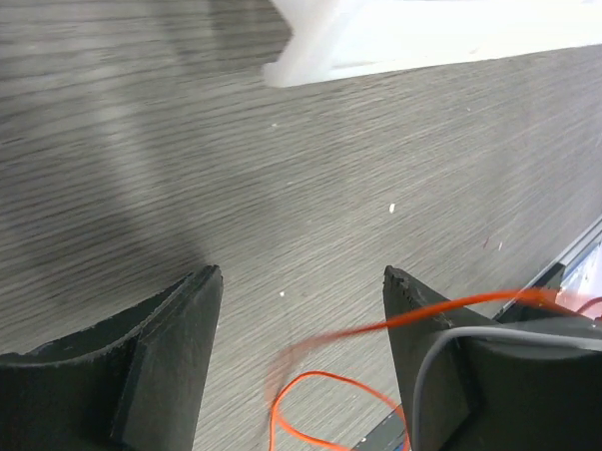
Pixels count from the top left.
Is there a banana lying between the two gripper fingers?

No, there isn't.

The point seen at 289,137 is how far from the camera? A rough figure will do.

The point seen at 289,137 appears at a camera distance of 6 inches.

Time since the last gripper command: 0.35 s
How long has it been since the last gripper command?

It has been 0.35 s since the last gripper command.

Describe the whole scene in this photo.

A wrist or gripper camera looks down at a grey, wood-grained surface, with two dark gripper fingers reaching in from the bottom. A white object sits along the top edge, and an orange cord loops near the bottom. A pale, curved cable-like strand crosses in front of the right finger.

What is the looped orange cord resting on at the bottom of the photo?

The grey wood-grained surface

